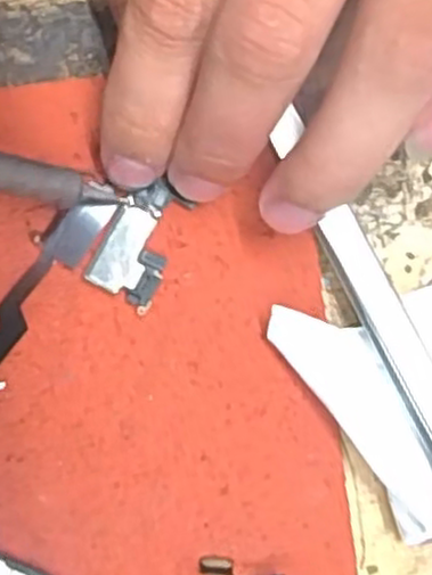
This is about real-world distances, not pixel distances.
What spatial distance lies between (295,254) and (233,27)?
0.211ft

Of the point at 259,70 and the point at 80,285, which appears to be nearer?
the point at 259,70

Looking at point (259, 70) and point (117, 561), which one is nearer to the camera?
point (259, 70)

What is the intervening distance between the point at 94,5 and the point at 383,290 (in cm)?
10.2

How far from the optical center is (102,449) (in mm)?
192

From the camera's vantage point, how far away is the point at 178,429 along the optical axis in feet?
0.63

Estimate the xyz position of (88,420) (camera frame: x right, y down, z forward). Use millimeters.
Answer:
(-30, 31, 192)

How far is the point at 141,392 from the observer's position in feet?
0.64

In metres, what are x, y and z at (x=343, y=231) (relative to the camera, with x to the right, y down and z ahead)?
(0.030, -0.013, 0.192)

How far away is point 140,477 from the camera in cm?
19.2

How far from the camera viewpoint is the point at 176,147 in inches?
6.88

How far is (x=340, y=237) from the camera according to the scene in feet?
0.63

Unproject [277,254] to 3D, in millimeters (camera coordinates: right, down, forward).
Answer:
(15, -8, 195)

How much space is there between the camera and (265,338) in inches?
7.66

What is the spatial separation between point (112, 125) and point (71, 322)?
4.9cm

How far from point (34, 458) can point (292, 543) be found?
0.204 ft

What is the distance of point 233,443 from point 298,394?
19mm

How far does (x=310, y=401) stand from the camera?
19.4 centimetres

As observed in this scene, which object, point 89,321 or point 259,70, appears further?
point 89,321

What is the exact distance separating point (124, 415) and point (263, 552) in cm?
4.4

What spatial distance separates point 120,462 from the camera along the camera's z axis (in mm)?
192
